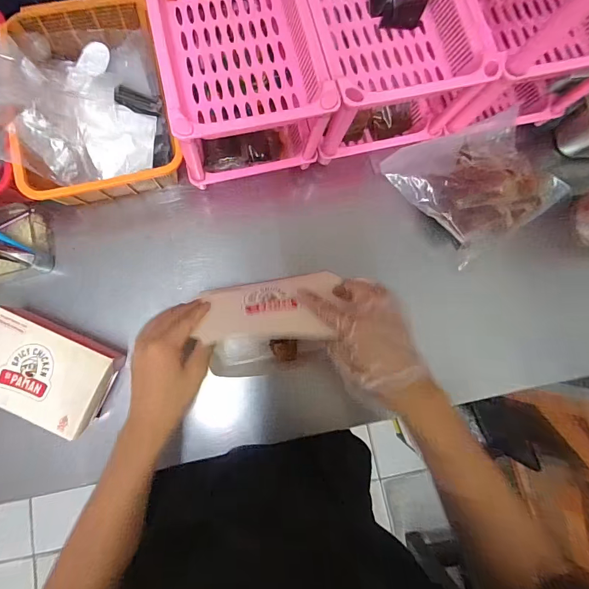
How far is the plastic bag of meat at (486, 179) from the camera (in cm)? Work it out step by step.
Edges: (397, 190), (517, 109)
Actual size ~ 22.4 cm
Apparent size = sqrt((517 - 397)**2 + (190 - 109)**2) = 145 px
Focal length ~ 360 px
Depth = focal length * actual size / apparent size = 360 * 22.4 / 145 = 55.6 cm
